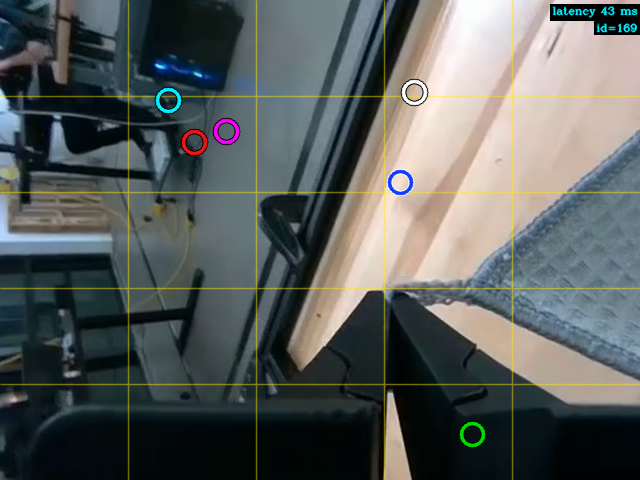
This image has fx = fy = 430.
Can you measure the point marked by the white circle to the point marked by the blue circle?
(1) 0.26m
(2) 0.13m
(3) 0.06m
3
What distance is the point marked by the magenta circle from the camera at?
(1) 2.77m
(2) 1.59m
1
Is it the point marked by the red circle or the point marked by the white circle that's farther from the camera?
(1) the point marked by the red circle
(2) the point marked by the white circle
1
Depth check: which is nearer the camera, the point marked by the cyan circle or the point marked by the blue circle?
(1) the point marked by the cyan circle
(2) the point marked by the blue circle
2
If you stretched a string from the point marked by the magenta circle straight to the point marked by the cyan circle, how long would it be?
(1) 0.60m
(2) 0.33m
1
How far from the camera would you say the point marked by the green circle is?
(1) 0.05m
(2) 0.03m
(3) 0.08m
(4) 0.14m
1
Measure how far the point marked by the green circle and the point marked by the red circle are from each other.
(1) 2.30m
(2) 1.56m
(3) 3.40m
3
